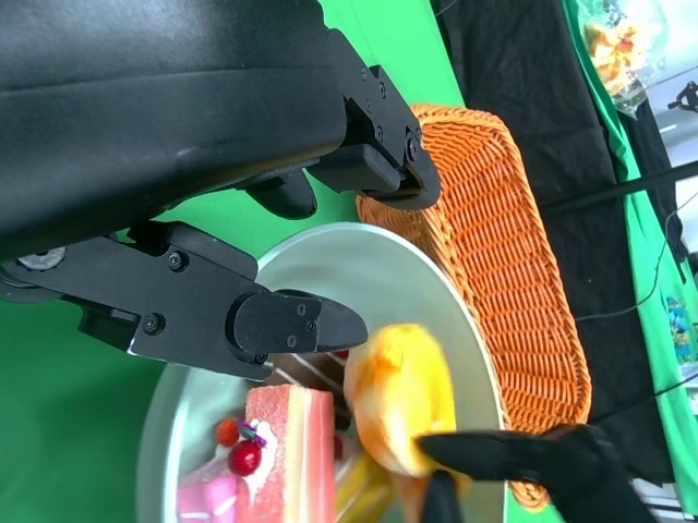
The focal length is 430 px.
Q1. Camera-to-spot at (58, 495) range?
A1. ~17.5 cm.

Q2. Camera-to-spot at (159, 55) range?
A2. ~6.5 cm.

Q3. Camera-to-spot at (478, 109) range?
A3. ~91.0 cm.

